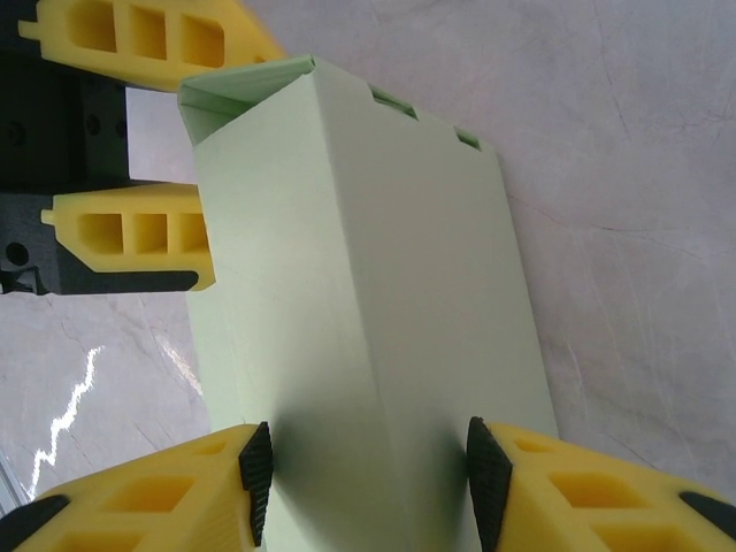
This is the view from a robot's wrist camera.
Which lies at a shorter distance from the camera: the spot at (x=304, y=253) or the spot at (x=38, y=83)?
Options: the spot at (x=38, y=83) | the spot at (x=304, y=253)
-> the spot at (x=304, y=253)
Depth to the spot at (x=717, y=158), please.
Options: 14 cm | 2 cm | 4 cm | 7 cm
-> 14 cm
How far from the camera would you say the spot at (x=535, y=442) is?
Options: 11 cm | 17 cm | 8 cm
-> 8 cm
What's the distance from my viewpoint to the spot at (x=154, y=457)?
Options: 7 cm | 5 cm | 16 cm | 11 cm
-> 7 cm
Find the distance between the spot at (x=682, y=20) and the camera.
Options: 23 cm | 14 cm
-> 14 cm
